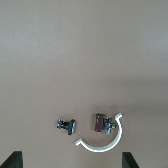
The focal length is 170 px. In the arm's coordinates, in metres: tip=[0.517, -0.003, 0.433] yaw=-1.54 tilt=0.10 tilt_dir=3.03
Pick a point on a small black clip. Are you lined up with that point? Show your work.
Small black clip: pixel (66, 125)
Spot straight below the gripper: (81, 92)
Error right in the image ≈ -0.056 m
Error up in the image ≈ -0.117 m
Image right, in the arm's axes = (cos(yaw), sin(yaw)) = (cos(-1.54), sin(-1.54)) = (0.031, -1.000)
Image up, in the arm's axes = (-sin(yaw), cos(yaw)) = (1.000, 0.031)
Move = error right × image right + error up × image up = -0.056 × (0.031, -1.000) + (-0.117) × (1.000, 0.031) = (-0.119, 0.052) m
Goal = tip + move = (0.517, -0.003) + (-0.119, 0.052) = (0.398, 0.049) m
Distance to move = √((-0.119)² + 0.052²) = 0.130 m
Lined up (within 0.02 m)? 0.130 ≥ 0.02, so no
